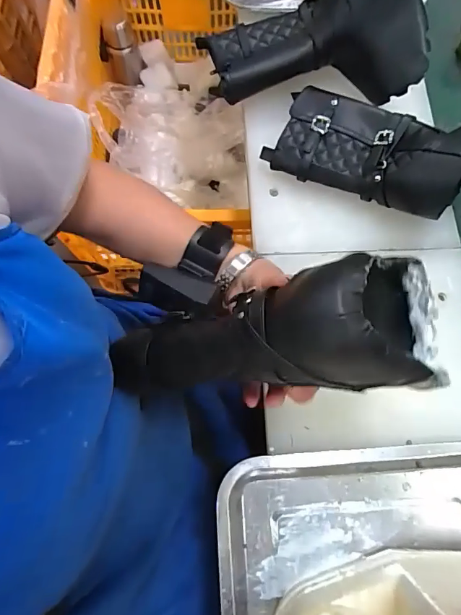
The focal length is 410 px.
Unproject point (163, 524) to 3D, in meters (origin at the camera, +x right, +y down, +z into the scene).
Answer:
(-0.067, 0.217, 0.423)

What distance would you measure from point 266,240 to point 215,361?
253mm

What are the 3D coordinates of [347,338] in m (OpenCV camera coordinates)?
(0.065, 0.017, 0.229)

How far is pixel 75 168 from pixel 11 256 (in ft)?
0.40

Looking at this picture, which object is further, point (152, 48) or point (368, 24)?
point (152, 48)

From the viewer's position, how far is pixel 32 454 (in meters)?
0.21

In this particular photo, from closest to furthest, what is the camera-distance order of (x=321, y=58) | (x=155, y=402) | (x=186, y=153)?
(x=155, y=402)
(x=321, y=58)
(x=186, y=153)

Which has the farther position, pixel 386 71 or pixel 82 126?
pixel 386 71

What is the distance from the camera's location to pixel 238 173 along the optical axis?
3.107 ft

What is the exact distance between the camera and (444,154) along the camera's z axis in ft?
1.36

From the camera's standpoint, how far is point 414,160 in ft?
1.42

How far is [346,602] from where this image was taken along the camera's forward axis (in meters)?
0.34

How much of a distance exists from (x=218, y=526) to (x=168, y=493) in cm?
6.3

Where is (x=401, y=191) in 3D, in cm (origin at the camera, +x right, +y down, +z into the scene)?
(19.4, -13.2, 45.9)

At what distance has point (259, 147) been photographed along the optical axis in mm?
509

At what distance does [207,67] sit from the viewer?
102.2 cm

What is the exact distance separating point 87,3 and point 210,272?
743 mm

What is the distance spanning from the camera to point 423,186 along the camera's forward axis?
0.44 m

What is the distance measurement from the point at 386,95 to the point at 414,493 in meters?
0.45

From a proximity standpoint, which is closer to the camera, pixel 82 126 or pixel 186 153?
pixel 82 126

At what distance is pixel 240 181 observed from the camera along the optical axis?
921 millimetres

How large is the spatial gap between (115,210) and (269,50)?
12.21 inches

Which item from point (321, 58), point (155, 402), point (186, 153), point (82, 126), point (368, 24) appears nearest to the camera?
point (82, 126)
